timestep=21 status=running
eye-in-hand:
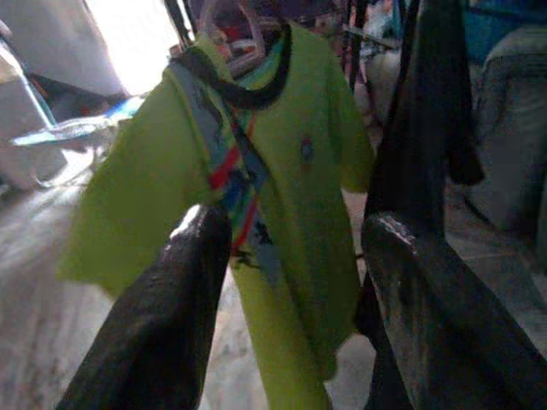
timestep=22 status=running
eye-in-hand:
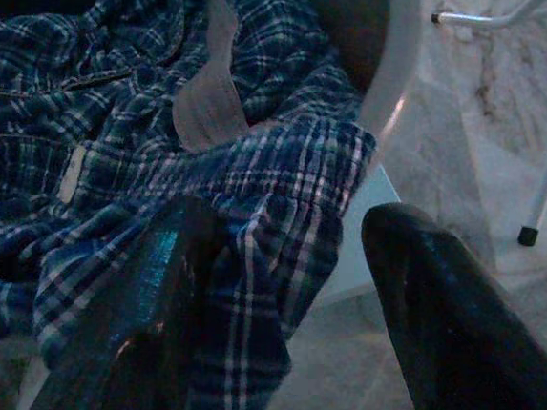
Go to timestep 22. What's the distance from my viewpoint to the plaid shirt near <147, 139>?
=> Around 18.9 cm.
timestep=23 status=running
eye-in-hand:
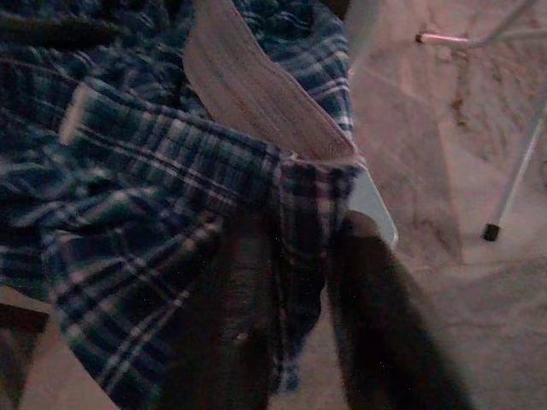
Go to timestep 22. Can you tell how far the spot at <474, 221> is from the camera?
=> Around 73.3 cm.
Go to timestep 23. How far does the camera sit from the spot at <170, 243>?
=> 10.1 cm or so.
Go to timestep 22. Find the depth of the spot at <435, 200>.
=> Close to 76.0 cm.
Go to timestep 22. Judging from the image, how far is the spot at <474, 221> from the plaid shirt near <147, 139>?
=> It's about 70.3 cm.
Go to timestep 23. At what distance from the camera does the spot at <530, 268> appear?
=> Looks like 65.1 cm.
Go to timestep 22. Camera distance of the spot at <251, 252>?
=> 8.7 cm.
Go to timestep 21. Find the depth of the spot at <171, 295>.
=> 6.2 cm or so.
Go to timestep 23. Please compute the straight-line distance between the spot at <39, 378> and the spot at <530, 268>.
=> Roughly 96.1 cm in a straight line.
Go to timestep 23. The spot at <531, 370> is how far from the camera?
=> The spot at <531, 370> sits about 57.7 cm away.
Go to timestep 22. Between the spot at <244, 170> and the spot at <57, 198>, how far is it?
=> Straight line: 12.2 cm.
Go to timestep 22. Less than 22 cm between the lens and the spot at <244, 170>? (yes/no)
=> Yes.
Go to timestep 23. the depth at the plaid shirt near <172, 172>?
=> Looks like 11.1 cm.
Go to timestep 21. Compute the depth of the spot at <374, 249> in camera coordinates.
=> Maybe 9.7 cm.
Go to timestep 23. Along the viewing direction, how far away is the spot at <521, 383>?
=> Depth: 57.1 cm.
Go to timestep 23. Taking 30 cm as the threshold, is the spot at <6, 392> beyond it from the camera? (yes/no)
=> Yes.
